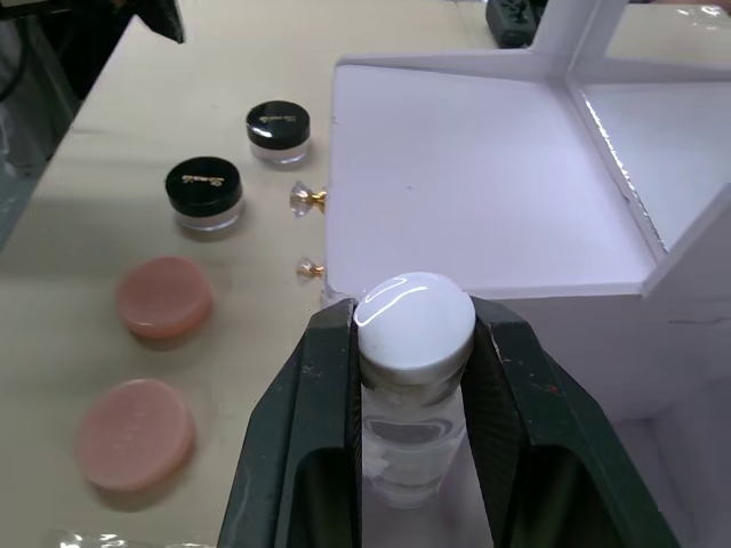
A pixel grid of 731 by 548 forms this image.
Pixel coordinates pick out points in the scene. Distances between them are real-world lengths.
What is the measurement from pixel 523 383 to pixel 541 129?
183 mm

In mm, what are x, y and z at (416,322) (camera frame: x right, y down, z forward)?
(9, 10, 84)

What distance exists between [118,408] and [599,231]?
0.238m

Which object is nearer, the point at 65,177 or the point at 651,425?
the point at 651,425

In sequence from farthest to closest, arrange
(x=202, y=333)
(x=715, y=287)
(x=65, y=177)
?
(x=65, y=177) → (x=202, y=333) → (x=715, y=287)

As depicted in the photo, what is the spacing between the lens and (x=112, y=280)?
0.285m

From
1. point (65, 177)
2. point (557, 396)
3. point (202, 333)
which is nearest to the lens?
point (557, 396)

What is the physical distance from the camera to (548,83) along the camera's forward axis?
0.244 meters

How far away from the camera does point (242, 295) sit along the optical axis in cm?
28.7

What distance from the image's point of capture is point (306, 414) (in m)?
0.064

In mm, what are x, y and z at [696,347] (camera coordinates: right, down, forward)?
(130, 31, 176)

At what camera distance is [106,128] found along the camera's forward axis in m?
0.377

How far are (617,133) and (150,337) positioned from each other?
0.268 metres

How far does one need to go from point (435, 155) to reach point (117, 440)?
0.203 m

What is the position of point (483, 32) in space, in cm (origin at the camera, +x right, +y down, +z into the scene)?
(14.2, -28.8, 54.3)

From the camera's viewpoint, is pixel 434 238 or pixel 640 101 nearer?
pixel 434 238

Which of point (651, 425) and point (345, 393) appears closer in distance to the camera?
point (345, 393)

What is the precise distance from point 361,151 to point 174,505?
18.8 centimetres

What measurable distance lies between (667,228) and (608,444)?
0.449 feet

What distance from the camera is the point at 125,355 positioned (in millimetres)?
255

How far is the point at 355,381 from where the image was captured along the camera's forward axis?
0.233 feet

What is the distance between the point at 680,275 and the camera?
0.447 feet

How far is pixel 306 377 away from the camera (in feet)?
0.227
